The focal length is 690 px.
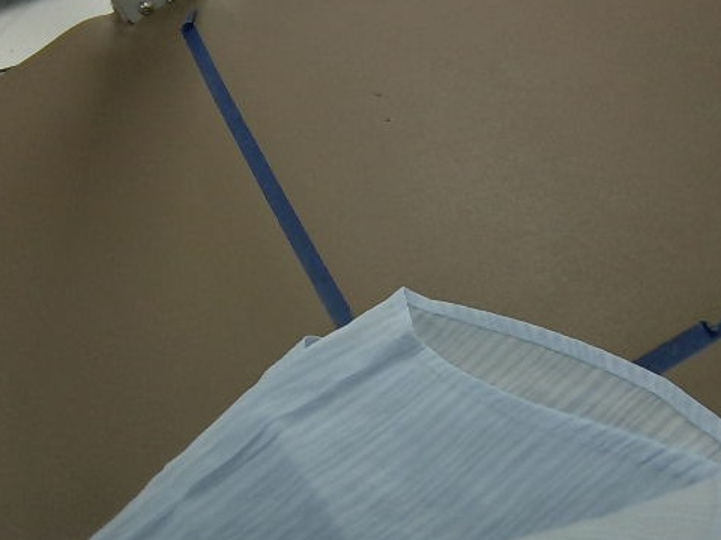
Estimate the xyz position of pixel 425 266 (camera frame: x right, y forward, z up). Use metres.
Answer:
(0.030, 0.323, 0.002)

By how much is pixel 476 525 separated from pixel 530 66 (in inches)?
9.41

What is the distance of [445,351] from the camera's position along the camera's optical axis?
294 millimetres

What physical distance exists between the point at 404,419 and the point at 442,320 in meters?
0.047

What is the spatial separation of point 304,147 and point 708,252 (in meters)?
0.209

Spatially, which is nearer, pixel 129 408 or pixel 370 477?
pixel 370 477

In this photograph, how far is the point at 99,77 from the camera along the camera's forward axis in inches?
18.12

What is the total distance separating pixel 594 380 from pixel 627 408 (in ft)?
0.053

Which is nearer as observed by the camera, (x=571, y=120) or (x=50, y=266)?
(x=571, y=120)

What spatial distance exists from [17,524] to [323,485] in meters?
0.141

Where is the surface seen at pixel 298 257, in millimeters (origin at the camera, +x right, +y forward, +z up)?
(-31, 344, 6)

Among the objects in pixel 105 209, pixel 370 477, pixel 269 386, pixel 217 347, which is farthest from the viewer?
pixel 105 209

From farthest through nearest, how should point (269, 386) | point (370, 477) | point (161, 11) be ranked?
1. point (161, 11)
2. point (269, 386)
3. point (370, 477)

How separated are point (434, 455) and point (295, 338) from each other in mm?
87

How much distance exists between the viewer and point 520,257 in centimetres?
31.3

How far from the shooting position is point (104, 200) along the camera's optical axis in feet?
1.311

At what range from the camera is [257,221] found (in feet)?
1.192

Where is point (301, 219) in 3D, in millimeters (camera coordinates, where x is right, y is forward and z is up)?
(-30, 356, 26)

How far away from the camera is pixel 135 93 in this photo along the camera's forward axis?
0.442m

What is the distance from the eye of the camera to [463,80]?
0.377 meters

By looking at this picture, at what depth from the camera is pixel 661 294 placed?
0.287 meters

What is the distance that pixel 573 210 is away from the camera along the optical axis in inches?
12.53
